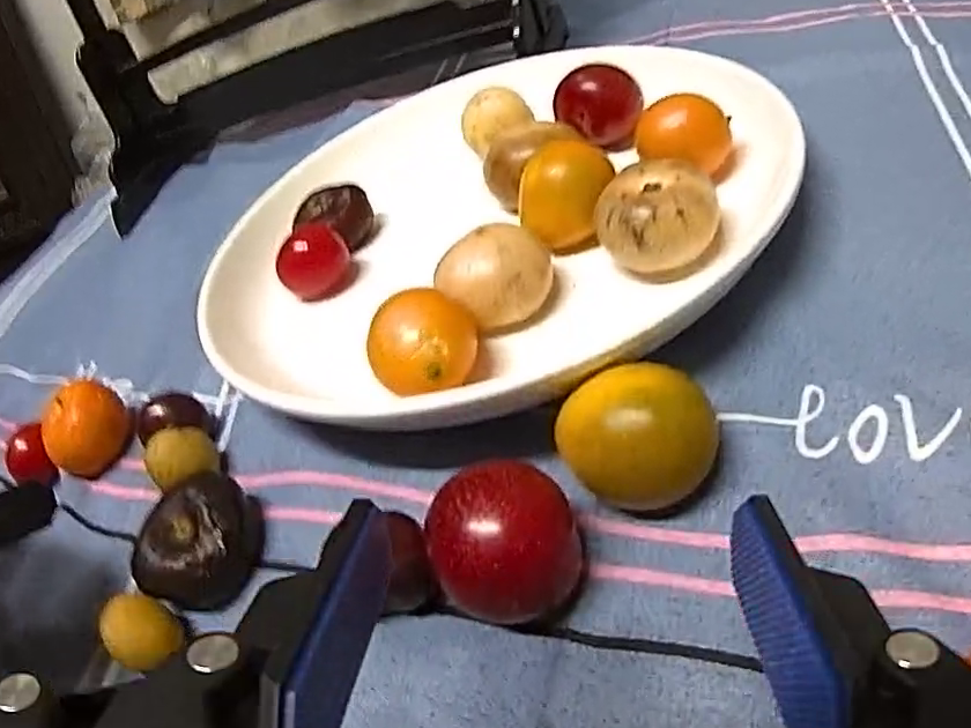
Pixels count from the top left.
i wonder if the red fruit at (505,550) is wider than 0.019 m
yes
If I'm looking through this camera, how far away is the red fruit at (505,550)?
approximately 0.154 m
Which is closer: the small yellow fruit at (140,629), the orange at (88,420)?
the small yellow fruit
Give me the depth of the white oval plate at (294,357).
approximately 0.265 m
